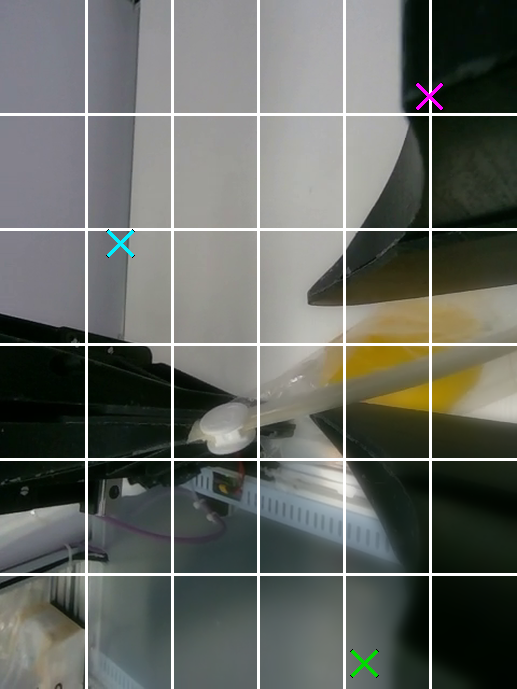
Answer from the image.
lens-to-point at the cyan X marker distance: 31.0 inches.
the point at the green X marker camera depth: 17.9 inches.
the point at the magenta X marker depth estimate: 1.3 inches.
